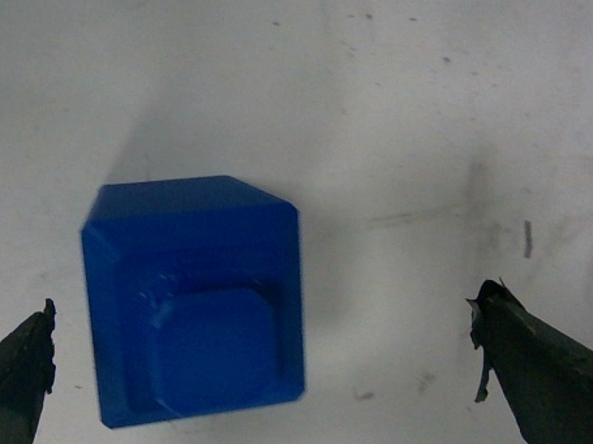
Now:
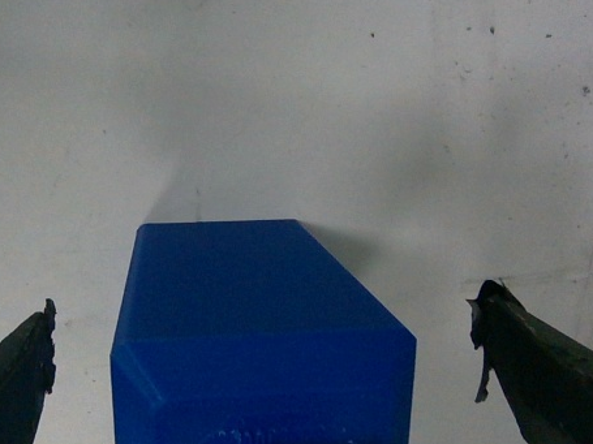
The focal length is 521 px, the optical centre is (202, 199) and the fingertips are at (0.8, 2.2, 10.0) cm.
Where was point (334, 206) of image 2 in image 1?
[257, 163]
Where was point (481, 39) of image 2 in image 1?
[361, 24]
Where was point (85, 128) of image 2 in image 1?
[50, 108]
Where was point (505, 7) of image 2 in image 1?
out of view
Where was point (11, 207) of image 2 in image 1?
out of view
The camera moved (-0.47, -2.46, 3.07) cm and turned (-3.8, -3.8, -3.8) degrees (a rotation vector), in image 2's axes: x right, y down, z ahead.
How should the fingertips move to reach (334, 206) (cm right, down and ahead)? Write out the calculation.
Same point in image 1: (257, 163)
Lens distortion: small
Corrected for the turn = (257, 163) rotated by (3.8, 3.8, 3.8) degrees = (296, 133)
Parallax in y = 133 - 206 = -73 px
Pixels from centre = 133 - 199 = -66 px
Depth = (focal length * move down - pixels from centre * move ahead) / parallax = (521 * (-2.46) - (-66) * 3.07) / (-73) = (-1281.66 - (-202.62)) / (-73) = -1079.04 / (-73) = 14.8 cm
Right of the camera = (x - centre x) * depth / focal length = (334 - 202) * 14.8 / 521 = 3.7 cm
Down from the camera = (y - centre y) * depth / focal length = (206 - 199) * 14.8 / 521 = 0.2 cm
Offset = (right, down, depth) - fingertips = (3.7, 0.2, 14.8) - (0.8, 2.2, 10.0) = (2.9, -2.0, 4.8) cm
Between the fingers? no
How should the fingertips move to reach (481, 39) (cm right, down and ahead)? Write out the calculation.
Same point in image 1: (361, 24)
Lens distortion: small
Corrected for the turn = (361, 24) rotated by (3.8, 3.8, 3.8) degrees = (417, -7)
Parallax in x = 417 - 481 = -64 px
Pixels from centre = 417 - 202 = 215 px
Depth = (focal length * move right - pixels from centre * move ahead) / parallax = (521 * (-0.47) - 215 * 3.07) / (-64) = (-244.87 - 660.05) / (-64) = -904.92 / (-64) = 14.1 cm
Right of the camera = (x - centre x) * depth / focal length = (481 - 202) * 14.1 / 521 = 7.6 cm
Down from the camera = (y - centre y) * depth / focal length = (39 - 199) * 14.1 / 521 = -4.3 cm
Offset = (right, down, depth) - fingertips = (7.6, -4.3, 14.1) - (0.8, 2.2, 10.0) = (6.8, -6.5, 4.1) cm
Between the fingers? no
